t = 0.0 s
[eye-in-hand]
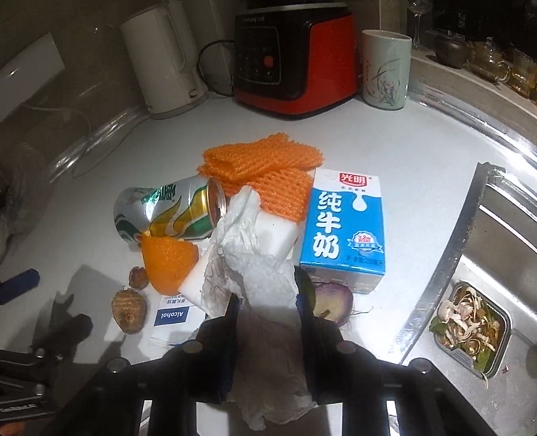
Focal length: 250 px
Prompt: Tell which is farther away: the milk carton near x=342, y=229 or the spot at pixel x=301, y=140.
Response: the spot at pixel x=301, y=140

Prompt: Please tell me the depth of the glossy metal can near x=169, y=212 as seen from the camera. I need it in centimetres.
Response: approx. 21.7 cm

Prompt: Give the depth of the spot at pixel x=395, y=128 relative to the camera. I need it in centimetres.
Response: approx. 34.9 cm

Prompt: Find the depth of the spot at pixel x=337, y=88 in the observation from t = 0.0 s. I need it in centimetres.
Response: approx. 38.0 cm

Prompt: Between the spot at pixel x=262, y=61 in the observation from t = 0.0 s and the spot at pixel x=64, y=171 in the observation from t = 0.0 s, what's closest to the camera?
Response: the spot at pixel x=262, y=61 in the observation from t = 0.0 s

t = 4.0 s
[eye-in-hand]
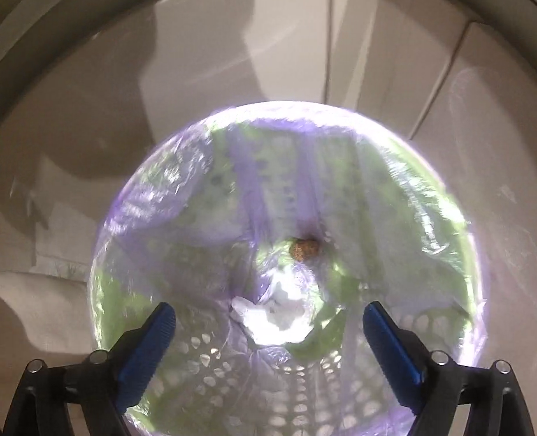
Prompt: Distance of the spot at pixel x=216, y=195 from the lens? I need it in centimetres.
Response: approx. 20.5 cm

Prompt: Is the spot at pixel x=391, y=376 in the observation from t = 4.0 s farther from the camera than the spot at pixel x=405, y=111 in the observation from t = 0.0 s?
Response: no

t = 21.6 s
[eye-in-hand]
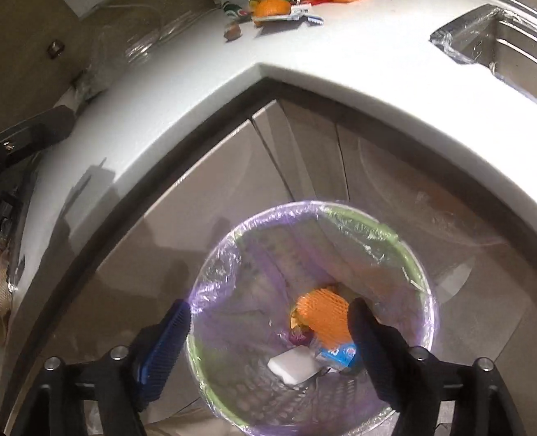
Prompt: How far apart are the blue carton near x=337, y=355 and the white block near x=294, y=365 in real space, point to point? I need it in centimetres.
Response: approx. 7.4 cm

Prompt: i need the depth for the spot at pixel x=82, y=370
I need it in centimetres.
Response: approx. 6.0 cm

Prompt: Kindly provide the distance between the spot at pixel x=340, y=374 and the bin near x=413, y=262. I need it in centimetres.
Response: approx. 26.8 cm

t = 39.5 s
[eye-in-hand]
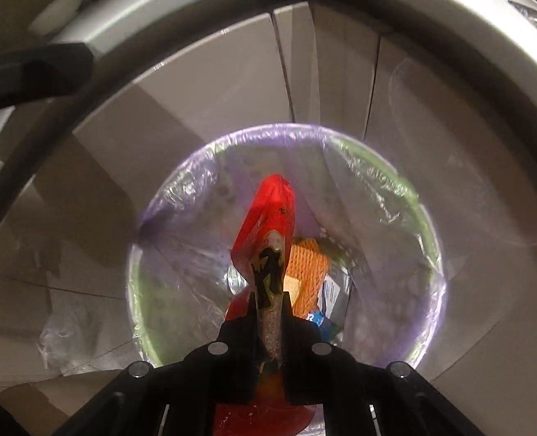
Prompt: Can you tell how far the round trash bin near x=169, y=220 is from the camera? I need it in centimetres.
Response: approx. 23.0 cm

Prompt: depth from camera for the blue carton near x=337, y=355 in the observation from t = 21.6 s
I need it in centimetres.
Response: approx. 36.2 cm

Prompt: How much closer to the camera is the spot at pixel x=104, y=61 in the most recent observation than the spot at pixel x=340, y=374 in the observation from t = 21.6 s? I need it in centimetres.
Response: 23.5 cm

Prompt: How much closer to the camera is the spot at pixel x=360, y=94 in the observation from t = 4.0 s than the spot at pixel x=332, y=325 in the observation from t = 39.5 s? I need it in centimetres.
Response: 11.6 cm

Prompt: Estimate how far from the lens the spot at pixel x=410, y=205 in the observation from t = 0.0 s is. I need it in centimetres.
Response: approx. 25.0 cm

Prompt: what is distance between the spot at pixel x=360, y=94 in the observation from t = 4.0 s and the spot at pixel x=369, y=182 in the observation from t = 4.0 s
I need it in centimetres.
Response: approx. 11.0 cm

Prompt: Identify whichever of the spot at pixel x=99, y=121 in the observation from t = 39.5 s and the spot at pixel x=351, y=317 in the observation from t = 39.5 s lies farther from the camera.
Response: the spot at pixel x=351, y=317 in the observation from t = 39.5 s

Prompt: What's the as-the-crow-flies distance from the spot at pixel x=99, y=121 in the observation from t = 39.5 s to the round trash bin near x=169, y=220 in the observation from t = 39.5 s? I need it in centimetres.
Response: approx. 11.4 cm

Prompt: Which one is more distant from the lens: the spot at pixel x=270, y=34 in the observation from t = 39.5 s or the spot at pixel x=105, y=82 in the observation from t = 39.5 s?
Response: the spot at pixel x=270, y=34 in the observation from t = 39.5 s

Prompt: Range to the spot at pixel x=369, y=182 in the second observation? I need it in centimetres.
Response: approx. 17.8 cm

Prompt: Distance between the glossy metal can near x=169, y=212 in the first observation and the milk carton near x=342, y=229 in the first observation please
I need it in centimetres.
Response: approx. 14.9 cm

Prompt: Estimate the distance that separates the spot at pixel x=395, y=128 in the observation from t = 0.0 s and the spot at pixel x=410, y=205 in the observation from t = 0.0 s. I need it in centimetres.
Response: approx. 16.8 cm

